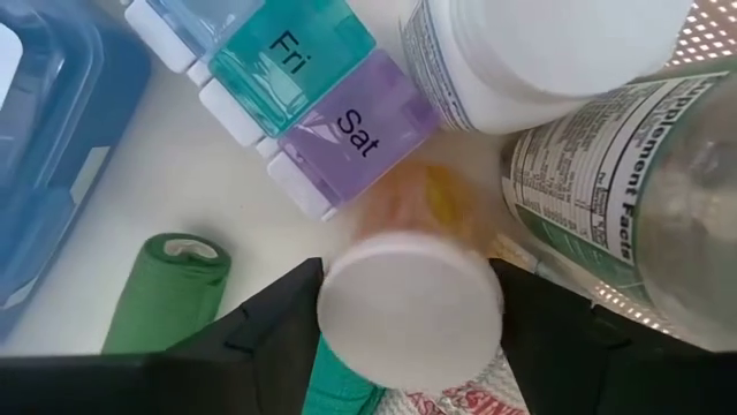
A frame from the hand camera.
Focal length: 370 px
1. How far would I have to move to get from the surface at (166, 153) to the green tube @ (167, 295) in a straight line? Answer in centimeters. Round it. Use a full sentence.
The distance separating the surface at (166, 153) and the green tube @ (167, 295) is roughly 5 cm.
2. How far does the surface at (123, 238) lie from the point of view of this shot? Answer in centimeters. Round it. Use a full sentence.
The surface at (123, 238) lies at roughly 14 cm from the camera.
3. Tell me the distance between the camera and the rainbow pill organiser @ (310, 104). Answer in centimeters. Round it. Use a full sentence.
The distance from the camera to the rainbow pill organiser @ (310, 104) comes out to 12 cm.
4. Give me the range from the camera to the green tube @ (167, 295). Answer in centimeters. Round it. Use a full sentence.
From the lens, the green tube @ (167, 295) is about 14 cm away.
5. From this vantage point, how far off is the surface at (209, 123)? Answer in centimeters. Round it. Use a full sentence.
The distance from the camera to the surface at (209, 123) is 14 cm.
